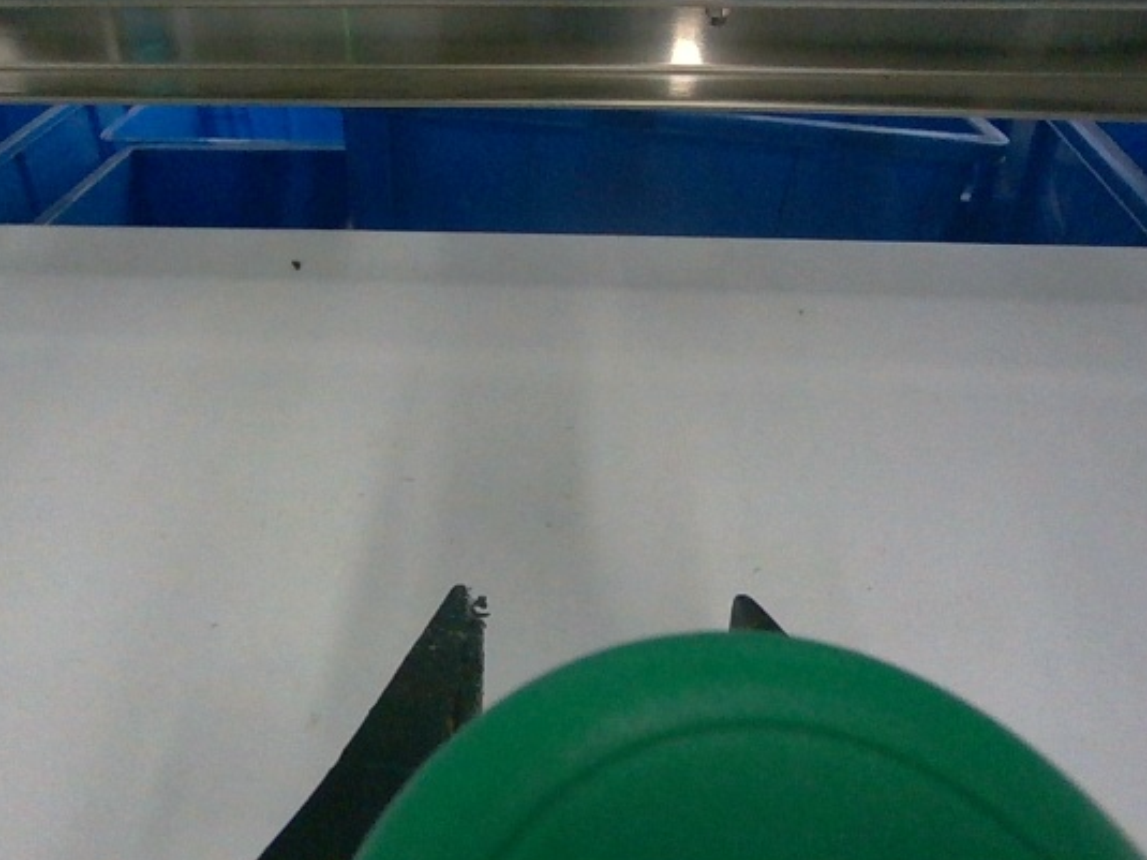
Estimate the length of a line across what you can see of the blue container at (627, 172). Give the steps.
True span ≈ 46.7 cm
Edge pixels: (351, 167), (990, 179)
Apparent span = √((990 - 351)² + (179 - 167)²) = 639 px
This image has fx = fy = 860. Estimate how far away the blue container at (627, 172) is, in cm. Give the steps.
Depth = focal length · true span / apparent span = 860 · 46.7 / 639 = 62.9 cm
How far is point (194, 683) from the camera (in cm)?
24.1
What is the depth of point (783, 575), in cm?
26.0
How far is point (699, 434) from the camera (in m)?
0.298
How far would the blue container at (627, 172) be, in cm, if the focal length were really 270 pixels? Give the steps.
Depth = focal length · true span / apparent span = 270 · 46.7 / 639 = 19.7 cm
